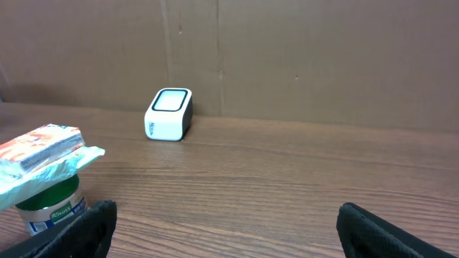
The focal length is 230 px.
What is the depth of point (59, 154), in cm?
27.1
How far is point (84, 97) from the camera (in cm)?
74.7
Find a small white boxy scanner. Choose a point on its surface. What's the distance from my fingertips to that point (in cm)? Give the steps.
Where the fingertips would meet: at (226, 212), depth ≈ 9.5 cm
Small white boxy scanner: at (169, 112), depth ≈ 52.0 cm
Forward = object depth − fingertip depth = 52.0 − 9.5 = 42.5 cm
Right of the fingertips ≈ -12.9 cm
Down from the fingertips ≈ -6.9 cm
Distance = √(forward² + right² + down²) = √(42.5² + (-12.9)² + (-6.9)²) = 44.9 cm
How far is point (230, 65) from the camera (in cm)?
59.3
